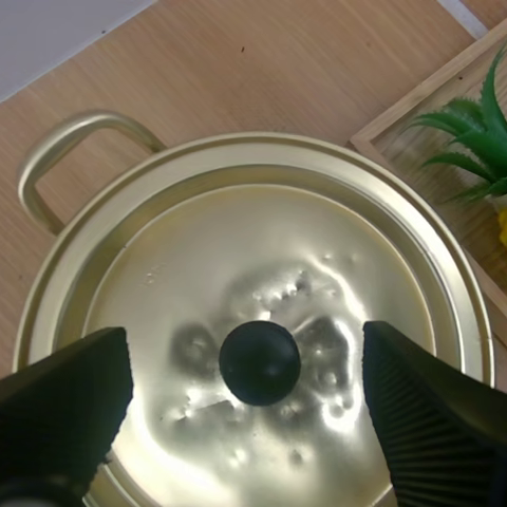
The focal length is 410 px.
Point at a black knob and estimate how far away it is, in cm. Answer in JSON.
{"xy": [258, 362], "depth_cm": 11.9}
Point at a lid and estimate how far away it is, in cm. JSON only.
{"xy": [267, 265], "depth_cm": 15.2}
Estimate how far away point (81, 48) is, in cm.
24.6
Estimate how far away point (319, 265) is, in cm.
15.4
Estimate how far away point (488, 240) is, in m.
0.232
